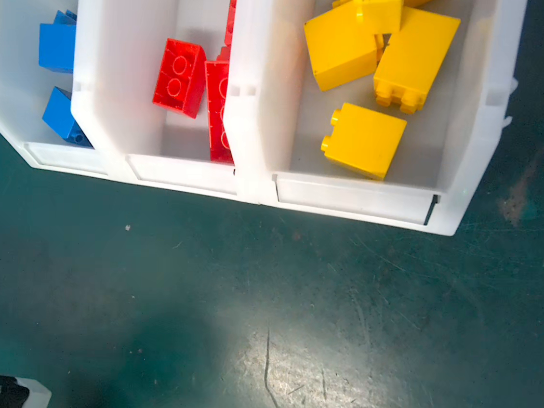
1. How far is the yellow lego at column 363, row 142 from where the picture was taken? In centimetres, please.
19.5 centimetres
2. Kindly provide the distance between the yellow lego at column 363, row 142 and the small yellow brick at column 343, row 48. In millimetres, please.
55 millimetres
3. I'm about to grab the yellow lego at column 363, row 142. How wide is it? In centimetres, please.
3.9 centimetres
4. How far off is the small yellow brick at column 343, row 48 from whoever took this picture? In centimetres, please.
19.6 centimetres
